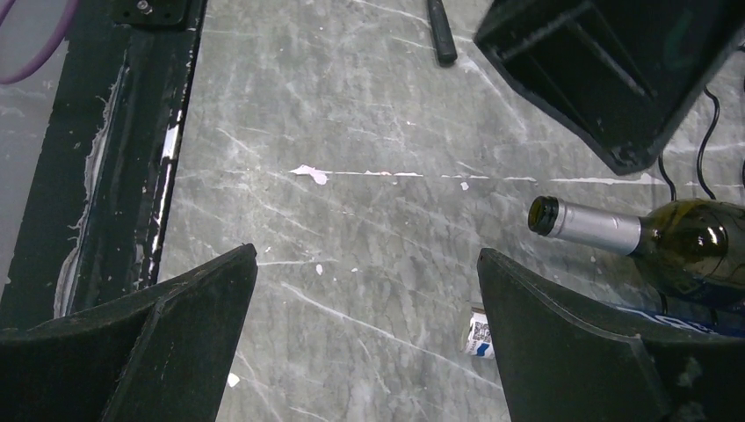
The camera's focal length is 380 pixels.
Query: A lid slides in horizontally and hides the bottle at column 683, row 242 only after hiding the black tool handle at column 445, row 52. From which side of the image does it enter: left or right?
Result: left
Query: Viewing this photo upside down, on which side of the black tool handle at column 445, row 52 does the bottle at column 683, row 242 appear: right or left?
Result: left
